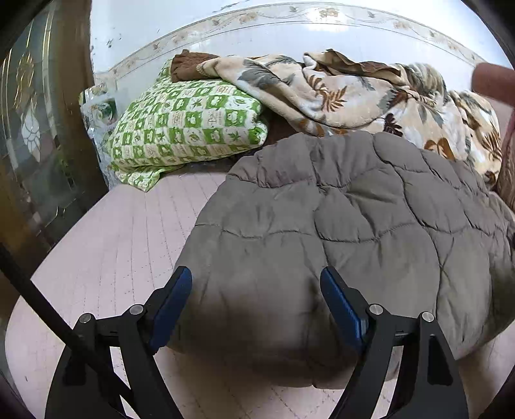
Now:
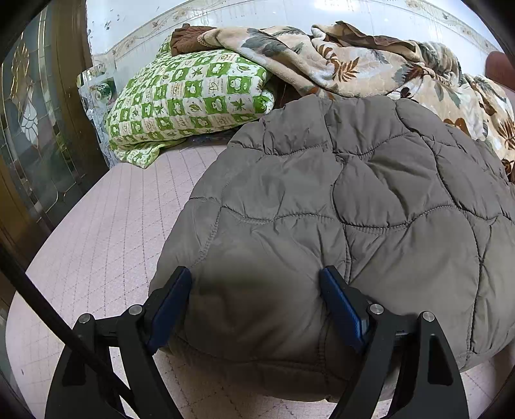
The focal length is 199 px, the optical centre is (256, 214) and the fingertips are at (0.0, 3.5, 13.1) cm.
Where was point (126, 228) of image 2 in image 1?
[132, 248]
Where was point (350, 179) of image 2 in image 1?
[329, 205]
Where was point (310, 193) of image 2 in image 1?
[295, 216]
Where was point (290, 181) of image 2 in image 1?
[279, 207]
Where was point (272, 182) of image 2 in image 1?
[264, 208]
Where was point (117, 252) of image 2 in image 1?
[125, 270]
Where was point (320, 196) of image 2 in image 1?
[303, 218]
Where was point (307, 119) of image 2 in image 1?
[295, 155]
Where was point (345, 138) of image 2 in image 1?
[327, 172]
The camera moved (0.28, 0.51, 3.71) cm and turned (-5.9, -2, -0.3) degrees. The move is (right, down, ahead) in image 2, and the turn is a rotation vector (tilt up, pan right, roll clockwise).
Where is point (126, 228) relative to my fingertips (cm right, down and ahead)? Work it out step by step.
Match in image 1: (132, 248)
Lens distortion: large, but it has little effect on this depth
Without the rotation = (132, 248) rotated by (5.9, 2, 0.3) degrees = (143, 226)
Shift in x = 143 - 126 = 17 px
Pixels from centre = 143 - 256 = -113 px
Depth = (focal length * move right - pixels from centre * move ahead) / shift = (199 * 0.28 - (-113) * 3.71) / 17 = (55.72 - (-419.23)) / 17 = 474.95 / 17 = 27.9 cm
Right of the camera ≈ -21.7 cm
Down from the camera ≈ 2.3 cm
From the fingertips = (right, down, depth) - fingertips = (-21.7, 2.3, 27.9) - (0.0, 3.5, 13.1) = (-21.7, -1.2, 14.8) cm
Between the fingers? no
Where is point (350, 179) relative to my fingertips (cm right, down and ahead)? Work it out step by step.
Match in image 1: (329, 205)
Lens distortion: too large to triangulate
Depth by eye ≈ 14.1 cm
Right of the camera ≈ 7.3 cm
Down from the camera ≈ -2.8 cm
From the fingertips = (right, down, depth) - fingertips = (7.3, -2.8, 14.1) - (0.0, 3.5, 13.1) = (7.3, -6.3, 1.0) cm
Between the fingers? no
